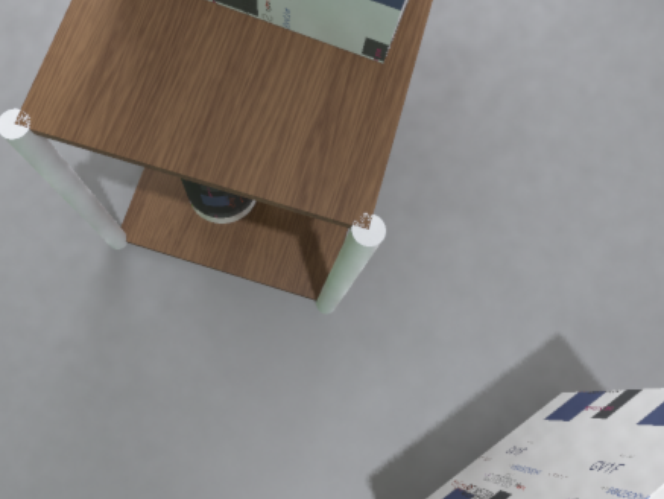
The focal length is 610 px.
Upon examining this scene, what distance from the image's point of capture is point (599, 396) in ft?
1.432

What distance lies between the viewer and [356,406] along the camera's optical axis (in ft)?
1.582

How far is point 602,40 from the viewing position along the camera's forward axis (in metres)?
0.586

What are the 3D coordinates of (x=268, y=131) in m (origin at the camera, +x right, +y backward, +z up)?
(-0.032, -0.297, 0.058)

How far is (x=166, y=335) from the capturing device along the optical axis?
0.480 meters

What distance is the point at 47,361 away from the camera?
18.31 inches

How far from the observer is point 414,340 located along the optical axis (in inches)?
19.67

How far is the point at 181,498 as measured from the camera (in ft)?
1.484

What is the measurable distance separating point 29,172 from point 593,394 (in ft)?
1.543

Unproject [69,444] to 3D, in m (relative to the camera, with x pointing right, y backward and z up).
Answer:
(-0.199, -0.452, -0.148)

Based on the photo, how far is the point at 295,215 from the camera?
0.508 meters

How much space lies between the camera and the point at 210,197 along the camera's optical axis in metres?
0.436

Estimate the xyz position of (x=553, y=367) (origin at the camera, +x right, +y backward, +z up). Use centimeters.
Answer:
(17.4, -50.6, -9.3)
